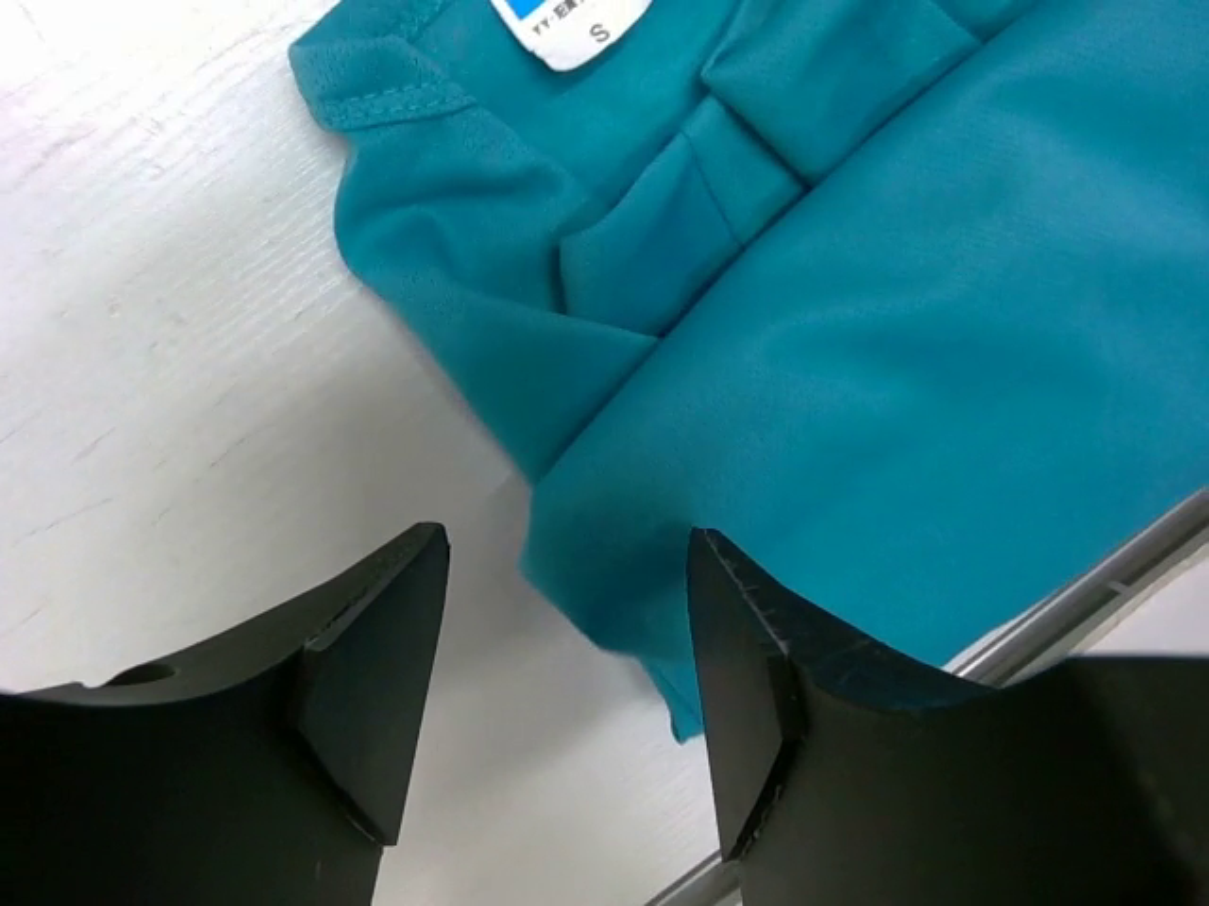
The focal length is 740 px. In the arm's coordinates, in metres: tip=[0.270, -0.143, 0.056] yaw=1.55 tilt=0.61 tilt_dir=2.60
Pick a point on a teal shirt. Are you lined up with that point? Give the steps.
Teal shirt: pixel (828, 282)
Where the gripper would land, going straight down: (533, 497)
Gap right in the picture: about 0.067 m
Gap up in the picture: about 0.046 m
Picture right, in the arm's axes = (cos(yaw), sin(yaw)) = (cos(1.55), sin(1.55)) = (0.021, 1.000)
Picture up, in the arm's axes = (-sin(yaw), cos(yaw)) = (-1.000, 0.021)
Move = gap right * picture right + gap up * picture up = 0.067 * (0.021, 1.000) + 0.046 * (-1.000, 0.021) = (-0.045, 0.068) m
Goal = tip + move = (0.270, -0.143) + (-0.045, 0.068) = (0.225, -0.075) m
Length of the move = sqrt((-0.045)^2 + 0.068^2) = 0.082 m
Lined up (within 0.02 m)? 0.082 >= 0.02, so no
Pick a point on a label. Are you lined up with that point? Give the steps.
Label: pixel (569, 33)
Where the gripper would land, going straight down: (533, 497)
Gap right in the picture: about 0.014 m
Gap up in the picture: about 0.097 m
Picture right, in the arm's axes = (cos(yaw), sin(yaw)) = (cos(1.55), sin(1.55)) = (0.021, 1.000)
Picture up, in the arm's axes = (-sin(yaw), cos(yaw)) = (-1.000, 0.021)
Move = gap right * picture right + gap up * picture up = 0.014 * (0.021, 1.000) + 0.097 * (-1.000, 0.021) = (-0.097, 0.016) m
Goal = tip + move = (0.270, -0.143) + (-0.097, 0.016) = (0.173, -0.127) m
Length of the move = sqrt((-0.097)^2 + 0.016^2) = 0.098 m
Lined up (within 0.02 m)? 0.098 >= 0.02, so no
